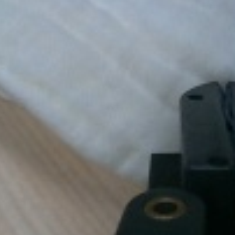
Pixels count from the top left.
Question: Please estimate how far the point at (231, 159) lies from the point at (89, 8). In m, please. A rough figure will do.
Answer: about 0.05 m

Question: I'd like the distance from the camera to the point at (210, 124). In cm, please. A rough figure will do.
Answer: about 8 cm

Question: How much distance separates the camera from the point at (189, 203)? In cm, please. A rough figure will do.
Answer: about 7 cm

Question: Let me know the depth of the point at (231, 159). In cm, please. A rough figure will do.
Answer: about 8 cm

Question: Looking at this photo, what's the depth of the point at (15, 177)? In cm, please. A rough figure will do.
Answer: about 12 cm

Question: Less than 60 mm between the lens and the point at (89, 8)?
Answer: no

